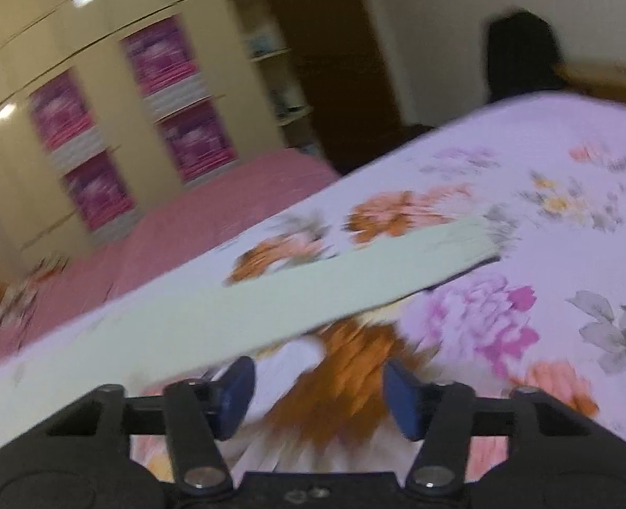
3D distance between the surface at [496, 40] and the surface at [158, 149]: 2.32 m
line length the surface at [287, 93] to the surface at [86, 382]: 3.06 m
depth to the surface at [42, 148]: 2.17 m
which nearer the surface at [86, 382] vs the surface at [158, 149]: The surface at [86, 382]
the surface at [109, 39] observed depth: 2.08 m
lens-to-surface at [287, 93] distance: 3.07 m
